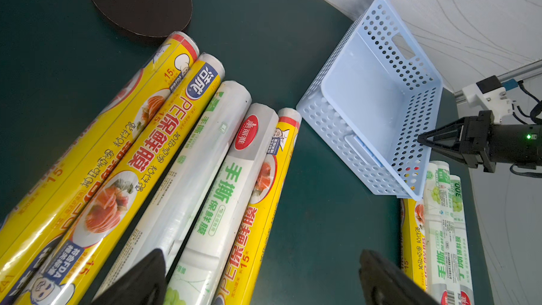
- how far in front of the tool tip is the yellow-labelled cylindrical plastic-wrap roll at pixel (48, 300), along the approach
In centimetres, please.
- ~2.7 centimetres
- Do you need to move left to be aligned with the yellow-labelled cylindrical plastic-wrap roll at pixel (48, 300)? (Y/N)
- Y
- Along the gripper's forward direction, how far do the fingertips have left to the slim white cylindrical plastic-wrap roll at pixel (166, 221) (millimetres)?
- ~82 millimetres
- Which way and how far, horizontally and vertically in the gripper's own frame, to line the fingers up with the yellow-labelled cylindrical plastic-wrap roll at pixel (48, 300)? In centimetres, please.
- left: 16.9 centimetres, then down: 8.2 centimetres
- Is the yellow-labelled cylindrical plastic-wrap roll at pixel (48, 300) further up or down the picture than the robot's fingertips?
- down
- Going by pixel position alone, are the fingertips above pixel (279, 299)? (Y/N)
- Y
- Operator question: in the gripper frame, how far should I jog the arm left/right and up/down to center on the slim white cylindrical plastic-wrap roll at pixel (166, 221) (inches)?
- left: 3.8 inches, then down: 2.4 inches
